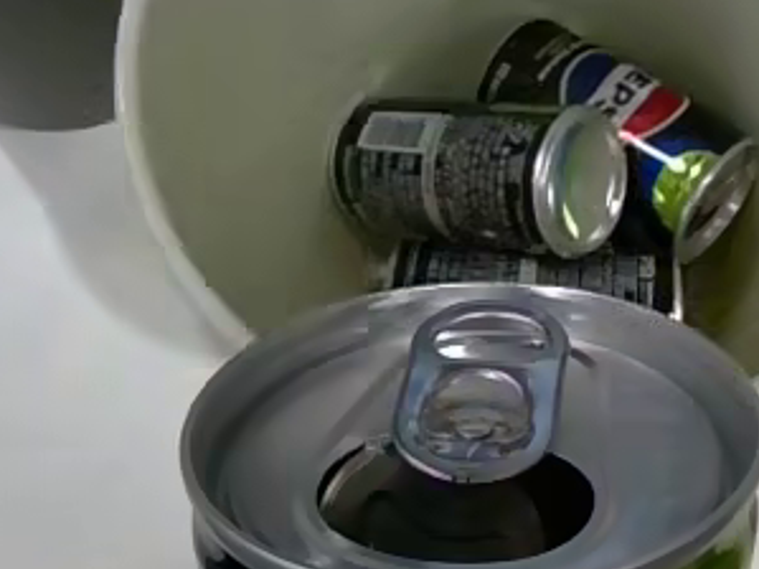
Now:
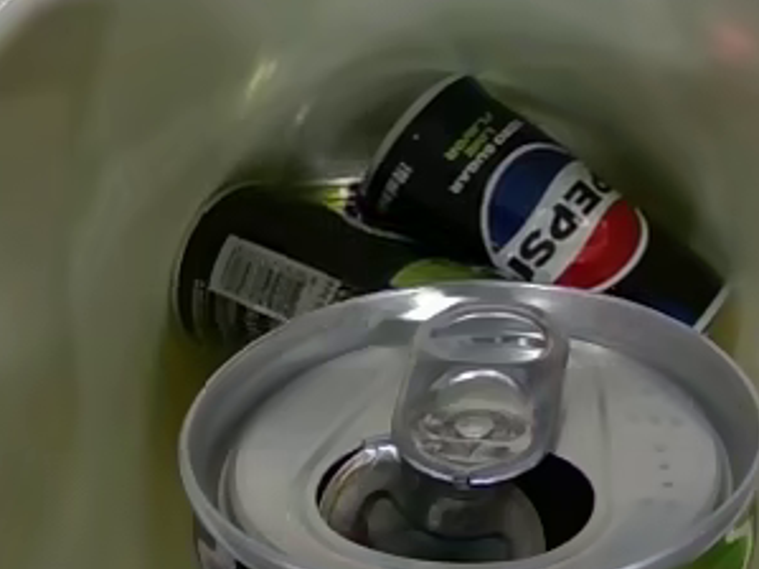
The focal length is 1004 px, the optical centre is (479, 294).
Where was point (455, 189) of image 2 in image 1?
[541, 77]
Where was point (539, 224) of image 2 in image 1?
[604, 96]
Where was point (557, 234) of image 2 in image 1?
[618, 102]
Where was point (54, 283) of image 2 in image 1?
[251, 70]
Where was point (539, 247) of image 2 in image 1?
[604, 112]
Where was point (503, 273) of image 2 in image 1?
[577, 130]
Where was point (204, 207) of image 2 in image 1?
[355, 103]
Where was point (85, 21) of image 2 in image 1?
out of view
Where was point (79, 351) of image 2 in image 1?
[262, 142]
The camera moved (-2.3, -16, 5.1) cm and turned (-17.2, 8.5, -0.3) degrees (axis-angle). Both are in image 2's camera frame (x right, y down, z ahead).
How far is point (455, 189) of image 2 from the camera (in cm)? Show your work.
Same point in image 1: (541, 77)
Lens distortion: small
With the camera's turn undone = (541, 77) rotated by (17.2, -8.5, 0.3) degrees = (391, -273)
Parallax in y = -273 - 189 = -462 px
Pixels from centre = -273 - 294 = -567 px
Depth = (focal length * move down - pixels from centre * move ahead) / parallax = (1004 * (-16) - (-567) * 5.1) / (-462) = (-16064 - (-2891.7)) / (-462) = -13172.3 / (-462) = 28.5 cm
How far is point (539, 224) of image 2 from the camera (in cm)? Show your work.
Same point in image 1: (604, 96)
Lens distortion: small
With the camera's turn undone = (604, 96) rotated by (17.2, -8.5, 0.3) degrees = (461, -245)
Parallax in y = -245 - 224 = -469 px
Pixels from centre = -245 - 294 = -539 px
Depth = (focal length * move down - pixels from centre * move ahead) / parallax = (1004 * (-16) - (-539) * 5.1) / (-469) = (-16064 - (-2748.9)) / (-469) = -13315.1 / (-469) = 28.4 cm
